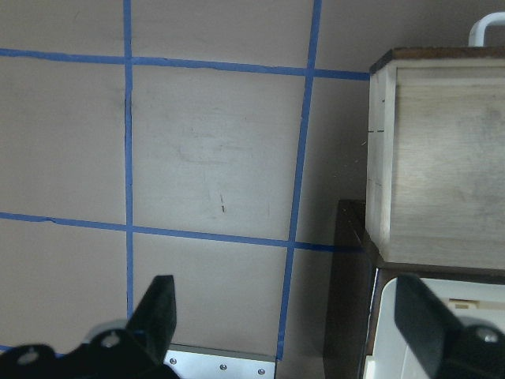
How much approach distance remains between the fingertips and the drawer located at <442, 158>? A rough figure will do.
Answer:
About 0.22 m.
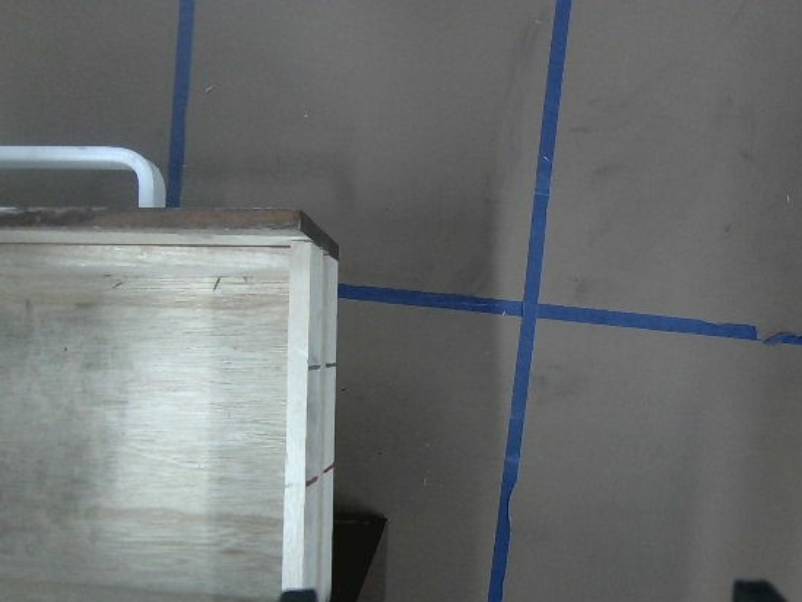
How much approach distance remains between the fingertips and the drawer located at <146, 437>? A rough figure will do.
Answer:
About 0.19 m.
